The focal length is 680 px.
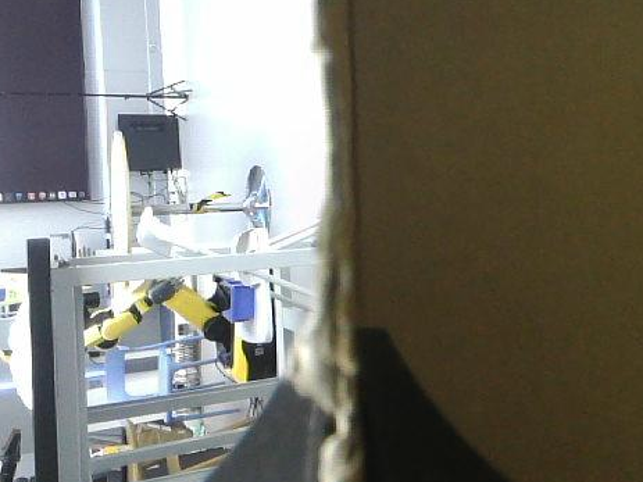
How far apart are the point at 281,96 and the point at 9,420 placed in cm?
307.0

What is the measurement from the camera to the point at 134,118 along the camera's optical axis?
511.6 cm

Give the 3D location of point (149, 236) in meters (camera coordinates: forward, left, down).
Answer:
(2.645, 0.656, -0.017)

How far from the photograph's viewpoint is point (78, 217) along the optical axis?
507.3 centimetres

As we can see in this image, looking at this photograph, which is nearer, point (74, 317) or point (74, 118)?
point (74, 317)

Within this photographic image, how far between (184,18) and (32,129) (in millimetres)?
1358

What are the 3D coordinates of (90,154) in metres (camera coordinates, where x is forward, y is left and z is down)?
(5.113, 1.702, -0.641)

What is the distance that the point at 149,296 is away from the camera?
3655mm

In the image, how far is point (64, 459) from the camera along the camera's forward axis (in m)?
1.60

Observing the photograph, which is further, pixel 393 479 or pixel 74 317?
pixel 74 317

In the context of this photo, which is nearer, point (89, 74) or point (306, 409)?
point (306, 409)

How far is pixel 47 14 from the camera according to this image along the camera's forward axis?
504.7 cm

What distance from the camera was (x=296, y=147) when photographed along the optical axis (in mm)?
3331

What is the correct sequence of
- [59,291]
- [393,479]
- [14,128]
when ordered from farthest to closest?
[14,128]
[59,291]
[393,479]

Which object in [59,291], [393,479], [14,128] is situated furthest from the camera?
[14,128]

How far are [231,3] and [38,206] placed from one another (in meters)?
2.09

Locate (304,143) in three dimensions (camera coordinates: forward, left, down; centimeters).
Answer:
(324.5, 7.9, -46.4)

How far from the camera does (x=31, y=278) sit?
5.142 feet

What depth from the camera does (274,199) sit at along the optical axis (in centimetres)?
361.7

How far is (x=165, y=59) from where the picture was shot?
523.4 cm

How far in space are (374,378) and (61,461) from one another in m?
1.68

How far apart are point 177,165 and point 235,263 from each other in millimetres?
3385

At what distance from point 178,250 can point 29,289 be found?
3.252 ft
